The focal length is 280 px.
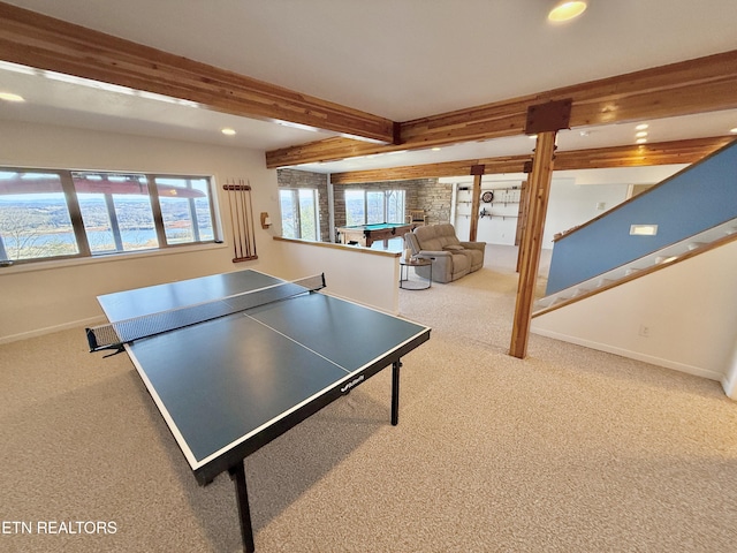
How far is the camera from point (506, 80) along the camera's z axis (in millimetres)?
2248

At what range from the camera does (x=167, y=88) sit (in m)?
1.91

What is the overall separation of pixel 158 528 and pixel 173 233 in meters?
4.21

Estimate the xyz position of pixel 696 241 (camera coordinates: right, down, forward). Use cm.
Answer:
(390, -42, 331)

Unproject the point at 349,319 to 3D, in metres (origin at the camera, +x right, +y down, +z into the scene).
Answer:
(-0.14, 0.32, 2.04)

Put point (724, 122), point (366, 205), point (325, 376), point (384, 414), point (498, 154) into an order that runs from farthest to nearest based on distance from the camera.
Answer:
point (366, 205) → point (498, 154) → point (724, 122) → point (384, 414) → point (325, 376)

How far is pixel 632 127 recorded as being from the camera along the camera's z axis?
11.8 feet

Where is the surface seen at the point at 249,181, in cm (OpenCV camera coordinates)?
(-218, -174, 509)

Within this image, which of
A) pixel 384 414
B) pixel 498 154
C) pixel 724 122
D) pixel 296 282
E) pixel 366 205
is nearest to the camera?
pixel 384 414

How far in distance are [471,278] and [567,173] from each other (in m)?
4.73

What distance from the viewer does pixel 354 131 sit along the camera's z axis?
302 centimetres

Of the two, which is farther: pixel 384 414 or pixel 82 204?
pixel 82 204

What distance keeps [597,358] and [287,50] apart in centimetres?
395

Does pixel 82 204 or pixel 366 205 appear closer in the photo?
pixel 82 204

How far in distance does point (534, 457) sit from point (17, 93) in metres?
4.94

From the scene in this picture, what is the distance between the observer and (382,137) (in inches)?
132

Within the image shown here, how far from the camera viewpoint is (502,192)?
10.0 metres

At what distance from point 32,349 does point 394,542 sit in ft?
14.4

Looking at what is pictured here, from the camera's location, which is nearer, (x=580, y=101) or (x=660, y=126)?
(x=580, y=101)

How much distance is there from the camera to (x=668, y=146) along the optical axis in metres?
4.61

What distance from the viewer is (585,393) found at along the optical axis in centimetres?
243

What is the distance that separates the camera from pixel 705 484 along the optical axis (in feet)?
5.40

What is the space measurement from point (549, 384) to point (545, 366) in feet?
1.03
